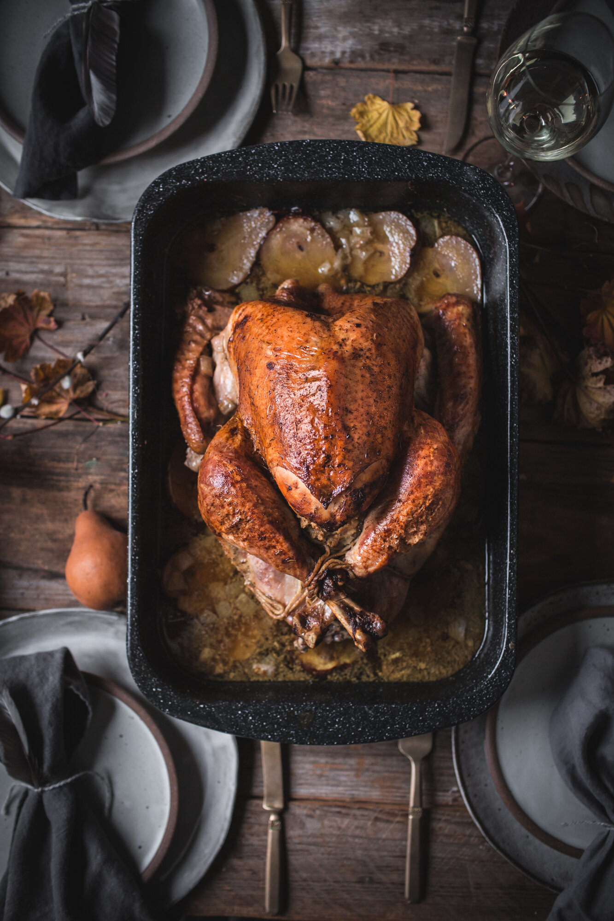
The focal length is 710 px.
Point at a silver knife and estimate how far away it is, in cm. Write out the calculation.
Location: (273, 822)
Opposite edges: (271, 743), (273, 912)
Span in pixels = √((273 − 271)² + (912 − 743)²) = 169 px
Real span ≈ 14.5 cm
Distance = focal length × real span / span in pixels = 710 × 14.5 / 169 = 60.9 cm
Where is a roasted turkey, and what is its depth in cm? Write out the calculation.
Location: (328, 445)
Opposite edges: (317, 291), (339, 636)
Span in pixels = √((339 − 317)² + (636 − 291)²) = 346 px
Real span ≈ 23.0 cm
Distance = focal length × real span / span in pixels = 710 × 23.0 / 346 = 47.2 cm
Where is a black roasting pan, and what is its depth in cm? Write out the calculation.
Location: (151, 426)
Opposite edges: (322, 141), (322, 739)
Span in pixels = 739 − 141 = 598 px
Real span ≈ 44.2 cm
Distance = focal length × real span / span in pixels = 710 × 44.2 / 598 = 52.5 cm
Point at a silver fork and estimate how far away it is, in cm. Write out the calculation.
Location: (415, 813)
Opposite edges: (413, 900), (417, 736)
Span in pixels = √((417 − 413)² + (900 − 736)²) = 164 px
Real span ≈ 14.0 cm
Distance = focal length × real span / span in pixels = 710 × 14.0 / 164 = 60.6 cm
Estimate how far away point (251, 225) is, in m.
0.559
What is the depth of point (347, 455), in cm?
43.9
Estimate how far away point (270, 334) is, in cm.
46.4
